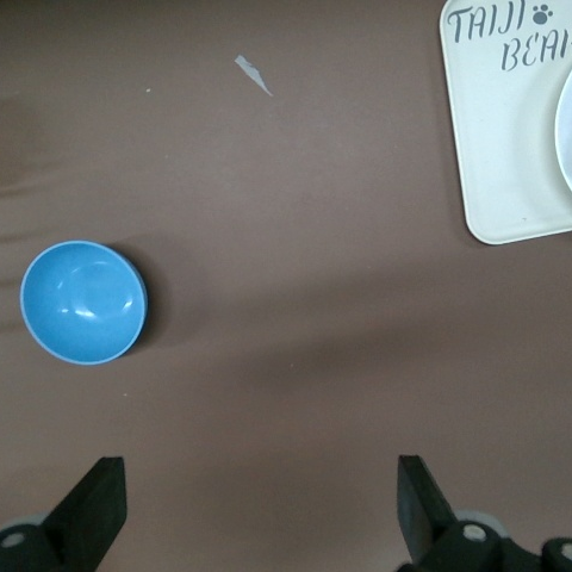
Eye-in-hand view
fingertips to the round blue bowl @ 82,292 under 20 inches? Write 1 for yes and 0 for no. 1
